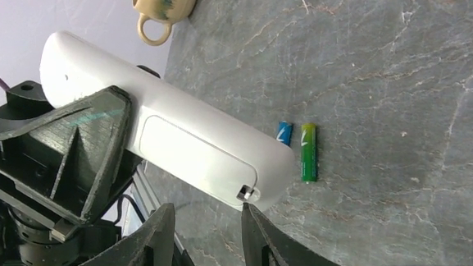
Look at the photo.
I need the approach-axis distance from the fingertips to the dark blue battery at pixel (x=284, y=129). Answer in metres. about 0.106m
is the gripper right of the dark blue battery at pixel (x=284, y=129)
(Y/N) N
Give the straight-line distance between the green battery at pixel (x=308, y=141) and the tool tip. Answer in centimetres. about 11.4cm
